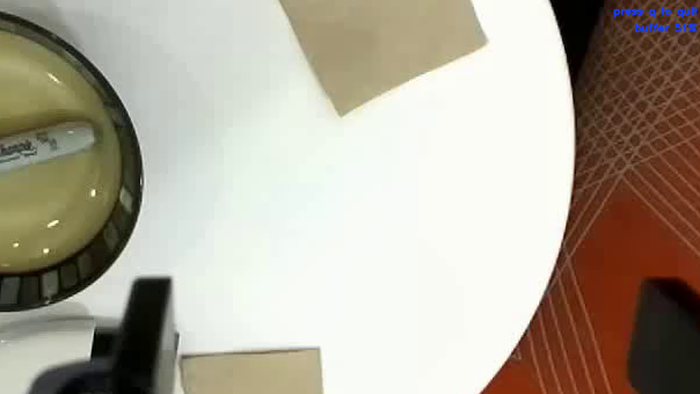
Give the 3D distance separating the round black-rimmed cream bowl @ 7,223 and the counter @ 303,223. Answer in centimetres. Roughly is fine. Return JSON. {"value_cm": 21}
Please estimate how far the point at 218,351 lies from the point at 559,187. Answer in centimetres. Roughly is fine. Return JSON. {"value_cm": 28}
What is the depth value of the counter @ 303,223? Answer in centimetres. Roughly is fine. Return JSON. {"value_cm": 61}
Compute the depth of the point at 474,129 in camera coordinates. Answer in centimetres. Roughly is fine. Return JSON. {"value_cm": 60}
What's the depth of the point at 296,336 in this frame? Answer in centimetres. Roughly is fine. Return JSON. {"value_cm": 65}
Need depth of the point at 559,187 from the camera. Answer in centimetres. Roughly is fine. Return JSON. {"value_cm": 63}
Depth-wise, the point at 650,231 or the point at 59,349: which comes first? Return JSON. {"value": "point at 59,349"}
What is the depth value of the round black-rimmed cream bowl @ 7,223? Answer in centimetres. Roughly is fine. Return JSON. {"value_cm": 57}
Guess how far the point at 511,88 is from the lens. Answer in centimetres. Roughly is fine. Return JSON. {"value_cm": 59}
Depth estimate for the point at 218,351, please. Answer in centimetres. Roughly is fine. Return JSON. {"value_cm": 65}
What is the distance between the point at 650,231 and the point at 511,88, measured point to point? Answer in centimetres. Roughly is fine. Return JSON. {"value_cm": 46}
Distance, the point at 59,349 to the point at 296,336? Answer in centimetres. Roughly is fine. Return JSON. {"value_cm": 18}
